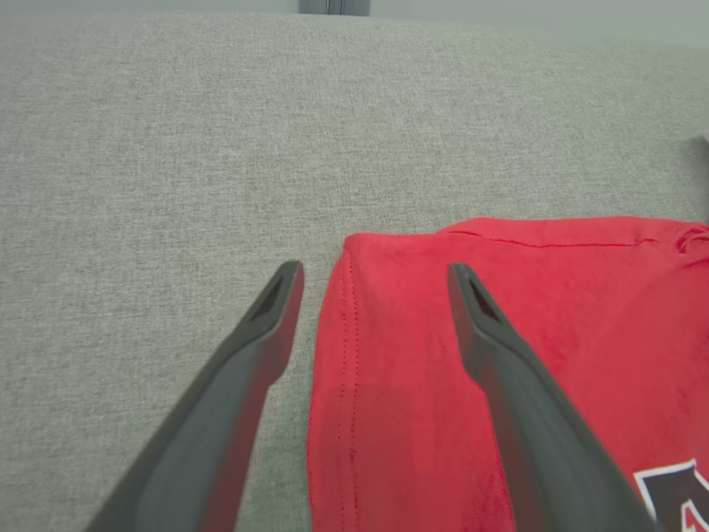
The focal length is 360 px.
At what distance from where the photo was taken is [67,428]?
133 mm

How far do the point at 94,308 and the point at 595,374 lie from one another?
218mm

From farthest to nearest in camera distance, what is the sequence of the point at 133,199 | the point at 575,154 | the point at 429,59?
the point at 429,59 > the point at 575,154 > the point at 133,199

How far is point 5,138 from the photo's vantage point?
174 millimetres

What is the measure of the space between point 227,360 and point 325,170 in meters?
0.13

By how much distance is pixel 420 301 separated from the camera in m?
0.16

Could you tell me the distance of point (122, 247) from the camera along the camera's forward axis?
15.9 cm

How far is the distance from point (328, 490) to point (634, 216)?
0.21 metres

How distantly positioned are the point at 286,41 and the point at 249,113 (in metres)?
0.07

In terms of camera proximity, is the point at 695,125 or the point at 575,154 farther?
the point at 695,125

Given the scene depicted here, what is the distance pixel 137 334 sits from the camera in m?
0.15

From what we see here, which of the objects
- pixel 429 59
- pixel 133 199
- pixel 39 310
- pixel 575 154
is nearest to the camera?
pixel 39 310

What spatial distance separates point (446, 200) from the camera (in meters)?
0.19

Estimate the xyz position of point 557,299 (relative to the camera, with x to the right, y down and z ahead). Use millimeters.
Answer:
(96, 16, 169)

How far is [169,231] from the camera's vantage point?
0.16 meters

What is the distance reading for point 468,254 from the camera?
0.17 m

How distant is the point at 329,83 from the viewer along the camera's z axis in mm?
214

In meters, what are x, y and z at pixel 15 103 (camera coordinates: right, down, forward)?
(-0.178, -0.085, 0.183)

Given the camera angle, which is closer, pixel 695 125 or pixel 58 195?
pixel 58 195

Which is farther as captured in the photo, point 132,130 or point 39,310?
point 132,130

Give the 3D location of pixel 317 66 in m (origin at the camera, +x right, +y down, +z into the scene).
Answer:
(-0.023, -0.125, 0.221)

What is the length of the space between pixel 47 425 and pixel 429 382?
0.14 metres

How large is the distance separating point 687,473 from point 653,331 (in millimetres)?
63
